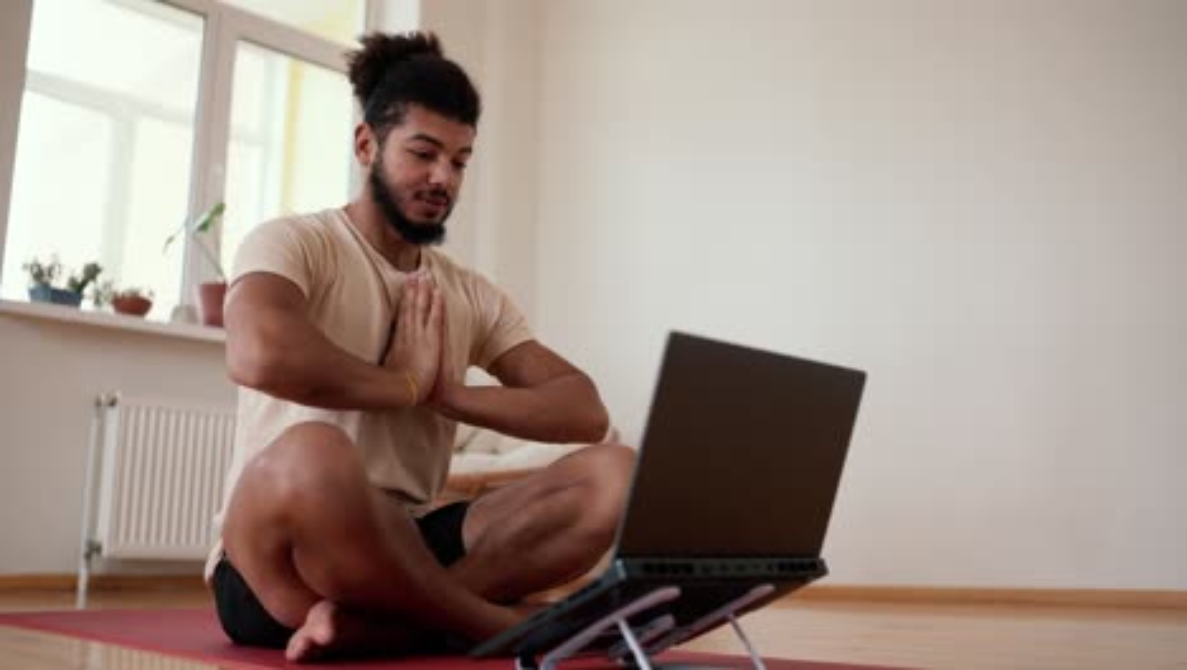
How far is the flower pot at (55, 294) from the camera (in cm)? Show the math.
Endpoints: (28, 291), (82, 298)
Physical span ≈ 17.4 cm
Apparent span = √((82 − 28)² + (298 − 291)²) = 54 px
Focal length ≈ 1150 px
Depth = focal length × physical span ÷ apparent span = 1150 × 17.4 ÷ 54 = 370.6 cm
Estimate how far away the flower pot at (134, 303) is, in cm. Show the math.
Endpoints: (111, 301), (151, 307)
Physical span ≈ 14.0 cm
Apparent span = √((151 − 111)² + (307 − 301)²) = 40 px
Depth = focal length × physical span ÷ apparent span = 1150 × 14.0 ÷ 40 = 402.5 cm
